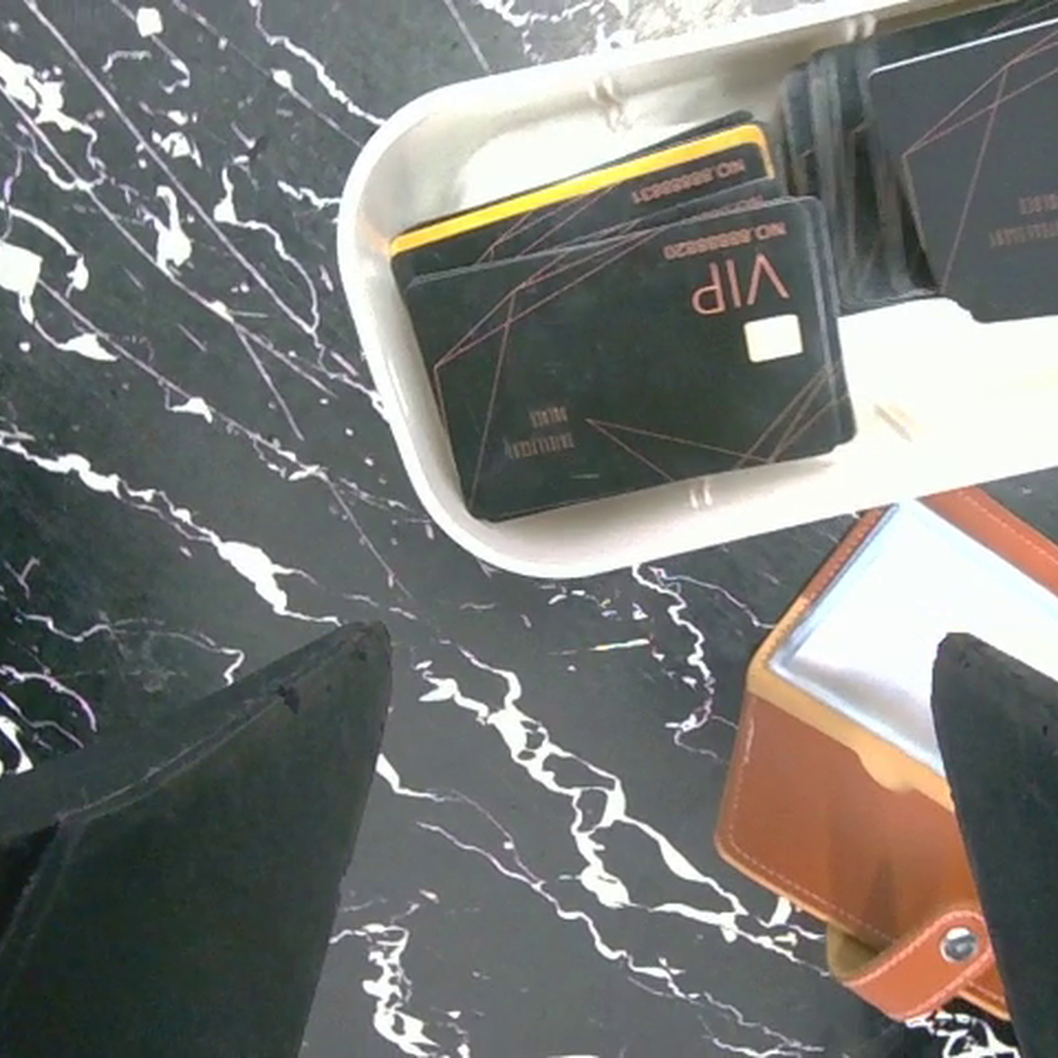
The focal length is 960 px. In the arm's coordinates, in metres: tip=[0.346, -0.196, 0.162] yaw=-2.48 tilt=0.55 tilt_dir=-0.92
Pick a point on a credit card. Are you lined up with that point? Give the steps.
Credit card: at (631, 364)
Spot straight below the gripper: (656, 524)
Gap right in the picture ≈ -0.005 m
Gap up in the picture ≈ 0.034 m
Picture right, in the arm's axes = (cos(yaw), sin(yaw)) = (cos(-2.48), sin(-2.48)) = (-0.789, -0.614)
Picture up, in the arm's axes = (-sin(yaw), cos(yaw)) = (0.614, -0.789)
Move = gap right × picture right + gap up × picture up = -0.005 × (-0.789, -0.614) + 0.034 × (0.614, -0.789) = (0.025, -0.024) m
Goal = tip + move = (0.346, -0.196) + (0.025, -0.024) = (0.371, -0.220) m
Length of the move = √(0.025² + (-0.024)²) = 0.035 m
Lined up (within 0.02 m)? 0.035 ≥ 0.02, so no
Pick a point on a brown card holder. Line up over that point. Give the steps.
Brown card holder: at (840, 832)
Spot straight below the gripper: (656, 524)
Gap right in the picture ≈ 0.053 m
Gap up in the picture ≈ -0.105 m
Picture right, in the arm's axes = (cos(yaw), sin(yaw)) = (cos(-2.48), sin(-2.48)) = (-0.789, -0.614)
Picture up, in the arm's axes = (-sin(yaw), cos(yaw)) = (0.614, -0.789)
Move = gap right × picture right + gap up × picture up = 0.053 × (-0.789, -0.614) + (-0.105) × (0.614, -0.789) = (-0.106, 0.050) m
Goal = tip + move = (0.346, -0.196) + (-0.106, 0.050) = (0.240, -0.146) m
Length of the move = √((-0.106)² + 0.050²) = 0.117 m
Lined up before moving (within 0.02 m)? 0.117 ≥ 0.02, so no
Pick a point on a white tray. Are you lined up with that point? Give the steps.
White tray: at (970, 424)
Spot straight below the gripper: (656, 524)
Gap right in the picture ≈ 0.079 m
Gap up in the picture ≈ 0.014 m
Picture right, in the arm's axes = (cos(yaw), sin(yaw)) = (cos(-2.48), sin(-2.48)) = (-0.789, -0.614)
Picture up, in the arm's axes = (-sin(yaw), cos(yaw)) = (0.614, -0.789)
Move = gap right × picture right + gap up × picture up = 0.079 × (-0.789, -0.614) + 0.014 × (0.614, -0.789) = (-0.054, -0.060) m
Goal = tip + move = (0.346, -0.196) + (-0.054, -0.060) = (0.292, -0.256) m
Length of the move = √((-0.054)² + (-0.060)²) = 0.081 m
Lined up (within 0.02 m)? 0.081 ≥ 0.02, so no
